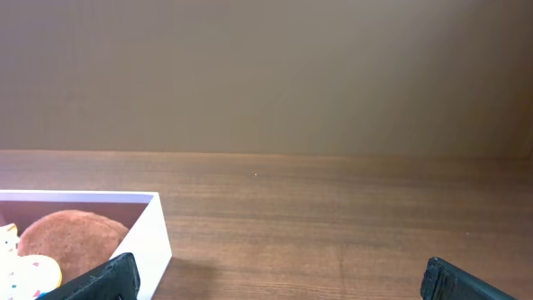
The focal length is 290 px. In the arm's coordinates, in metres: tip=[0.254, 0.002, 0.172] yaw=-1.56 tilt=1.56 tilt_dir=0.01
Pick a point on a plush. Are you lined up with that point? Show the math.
Plush: pixel (76, 237)
Where the gripper would land, going straight down: below the picture
Offset right in the picture ≈ -0.191 m
Offset up in the picture ≈ 0.139 m
Picture right, in the arm's axes = (cos(yaw), sin(yaw)) = (cos(-1.56), sin(-1.56)) = (0.011, -1.000)
Picture up, in the arm's axes = (-sin(yaw), cos(yaw)) = (1.000, 0.011)
Move = offset right × picture right + offset up × picture up = -0.191 × (0.011, -1.000) + 0.139 × (1.000, 0.011) = (0.137, 0.193) m
Goal = tip + move = (0.254, 0.002) + (0.137, 0.193) = (0.391, 0.195) m
Distance to move = √(0.137² + 0.193²) = 0.237 m
Lined up (within 0.02 m)? 0.237 ≥ 0.02, so no
